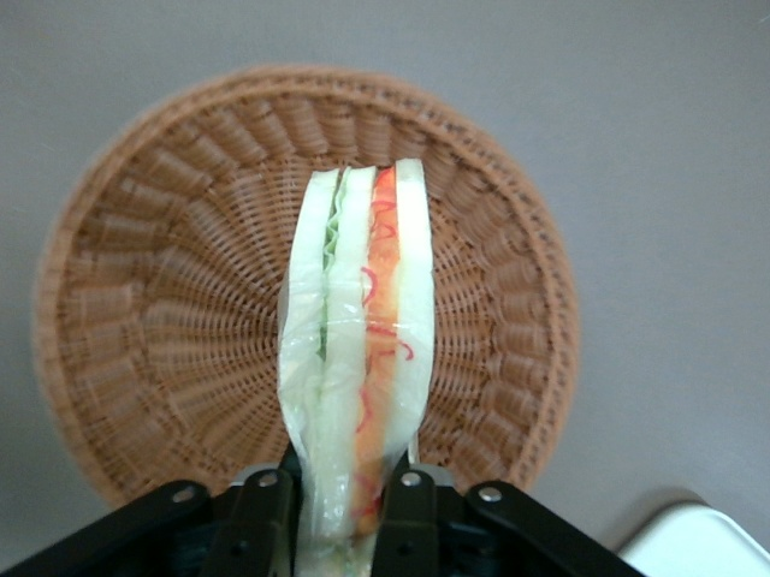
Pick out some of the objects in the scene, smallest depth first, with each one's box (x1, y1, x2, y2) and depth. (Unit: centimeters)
brown wicker basket: [35, 67, 579, 505]; 28.8 cm
white plastic object: [620, 502, 770, 577]; 32.7 cm

